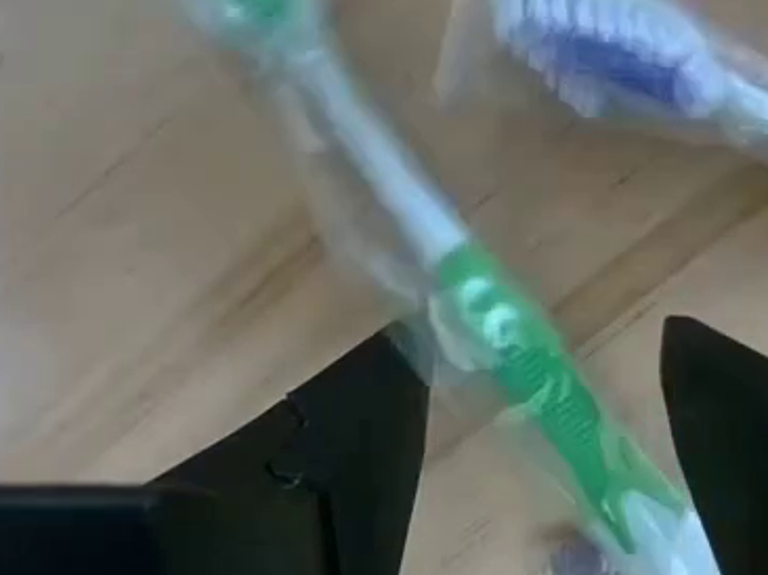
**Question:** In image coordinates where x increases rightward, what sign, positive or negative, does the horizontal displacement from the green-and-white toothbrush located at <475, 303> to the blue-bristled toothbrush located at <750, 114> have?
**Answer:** Positive.

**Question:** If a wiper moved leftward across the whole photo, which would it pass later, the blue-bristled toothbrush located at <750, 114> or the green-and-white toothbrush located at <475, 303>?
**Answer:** The green-and-white toothbrush.

